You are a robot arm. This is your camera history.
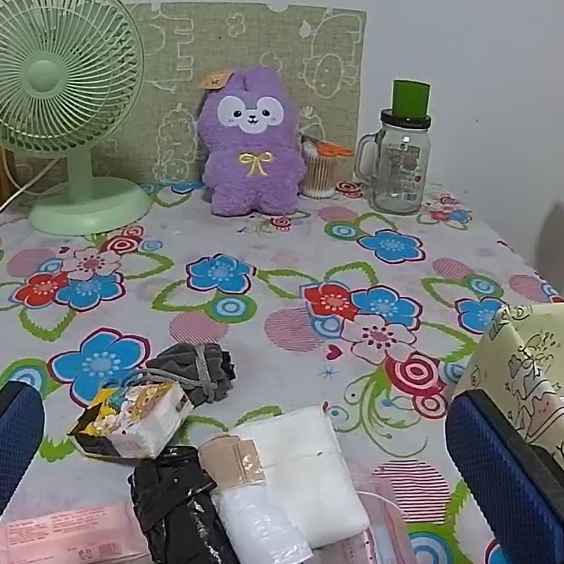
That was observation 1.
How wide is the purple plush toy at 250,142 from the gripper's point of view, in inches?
roughly 5.0 in
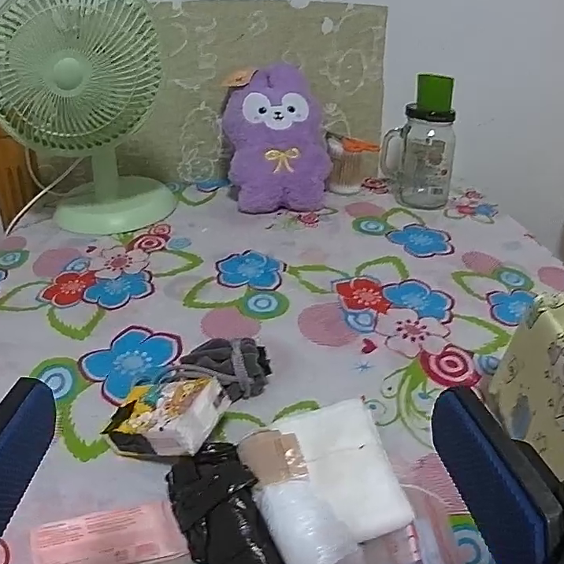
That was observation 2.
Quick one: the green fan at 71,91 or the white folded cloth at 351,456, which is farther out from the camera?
the green fan
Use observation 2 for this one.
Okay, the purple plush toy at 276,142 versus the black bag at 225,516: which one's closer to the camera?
the black bag
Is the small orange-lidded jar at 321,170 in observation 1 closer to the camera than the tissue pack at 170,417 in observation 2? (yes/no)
no
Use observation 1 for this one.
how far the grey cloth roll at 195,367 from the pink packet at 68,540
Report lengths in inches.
roughly 5.9 in
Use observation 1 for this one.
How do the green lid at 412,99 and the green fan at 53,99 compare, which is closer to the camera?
the green fan
